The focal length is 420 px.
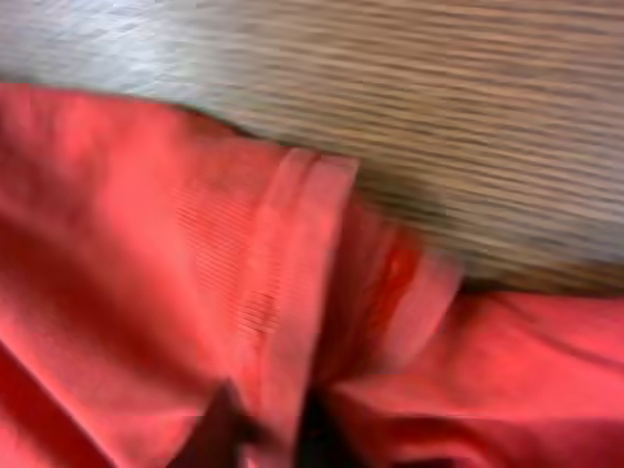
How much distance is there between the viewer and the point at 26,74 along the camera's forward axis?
0.110m

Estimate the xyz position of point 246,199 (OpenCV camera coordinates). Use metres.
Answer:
(-0.015, -0.008, 0.096)

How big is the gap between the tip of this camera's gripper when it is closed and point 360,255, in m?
0.035

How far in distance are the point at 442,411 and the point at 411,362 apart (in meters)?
0.013

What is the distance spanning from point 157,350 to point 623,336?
0.109m

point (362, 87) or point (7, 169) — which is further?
point (7, 169)

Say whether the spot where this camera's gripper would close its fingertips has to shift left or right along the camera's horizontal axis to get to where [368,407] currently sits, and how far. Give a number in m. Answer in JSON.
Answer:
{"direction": "right", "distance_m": 0.022}

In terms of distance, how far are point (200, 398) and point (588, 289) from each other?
0.314 feet

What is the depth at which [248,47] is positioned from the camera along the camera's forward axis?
9.5 centimetres

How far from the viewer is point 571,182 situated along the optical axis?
9.0 cm

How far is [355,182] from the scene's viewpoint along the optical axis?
0.099 meters

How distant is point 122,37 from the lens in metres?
0.101

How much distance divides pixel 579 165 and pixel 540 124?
0.011 metres

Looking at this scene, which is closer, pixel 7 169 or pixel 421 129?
pixel 421 129

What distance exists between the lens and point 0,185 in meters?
0.117

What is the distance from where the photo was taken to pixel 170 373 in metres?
0.113

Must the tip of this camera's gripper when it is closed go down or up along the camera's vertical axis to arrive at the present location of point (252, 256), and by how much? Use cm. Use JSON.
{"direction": "up", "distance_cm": 2.9}

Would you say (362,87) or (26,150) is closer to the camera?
(362,87)

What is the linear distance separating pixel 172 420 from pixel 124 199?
2.44 inches

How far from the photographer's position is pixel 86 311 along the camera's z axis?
0.383 feet

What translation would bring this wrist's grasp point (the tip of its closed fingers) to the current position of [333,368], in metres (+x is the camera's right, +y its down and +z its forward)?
(0.013, -0.004, 0.003)

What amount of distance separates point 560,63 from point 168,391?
0.390 ft

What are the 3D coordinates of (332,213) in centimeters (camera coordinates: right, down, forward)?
(0.4, -0.4, 9.1)

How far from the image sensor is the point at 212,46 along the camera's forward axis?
97 mm

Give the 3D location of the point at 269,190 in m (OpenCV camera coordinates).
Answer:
(-0.010, -0.010, 0.095)
